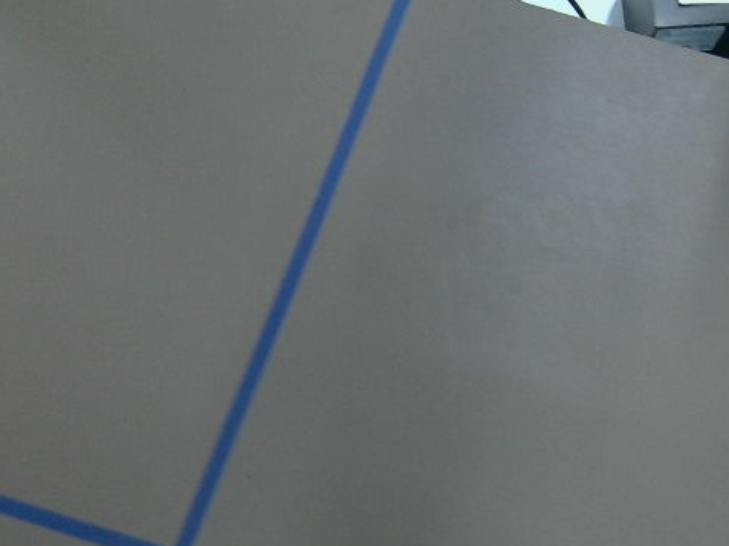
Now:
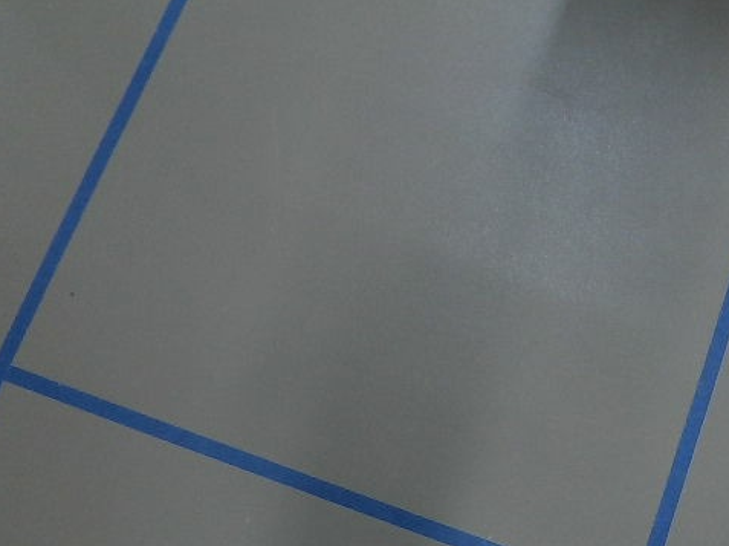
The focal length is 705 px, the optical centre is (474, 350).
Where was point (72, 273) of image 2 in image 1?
[246, 453]
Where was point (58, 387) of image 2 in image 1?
out of view
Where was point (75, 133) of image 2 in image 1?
[240, 304]
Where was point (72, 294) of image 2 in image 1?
[248, 476]
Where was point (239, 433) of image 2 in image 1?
out of view
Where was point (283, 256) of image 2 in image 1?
[462, 425]
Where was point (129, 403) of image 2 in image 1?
out of view
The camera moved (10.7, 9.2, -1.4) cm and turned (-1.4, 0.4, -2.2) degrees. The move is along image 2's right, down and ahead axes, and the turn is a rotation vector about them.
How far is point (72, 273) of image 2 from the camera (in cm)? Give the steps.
Match in image 1: (246, 453)
Lens distortion: small
With the camera's turn undone = (246, 453) rotated by (1.4, -0.4, 2.2) degrees = (238, 427)
Shift in x = 238 − 72 = 166 px
Pixels from centre = 238 − 474 = -236 px
Depth = (focal length × move right − pixels from centre × move ahead) ÷ shift = (705 × 10.7 − (-236) × (-1.4)) ÷ 166 = (7543.5 − 330.4) ÷ 166 = 7213.1 ÷ 166 = 43.5 cm
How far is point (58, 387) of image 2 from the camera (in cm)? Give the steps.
Match in image 1: out of view, so can't triangulate
Estimated depth ≈ 42.2 cm
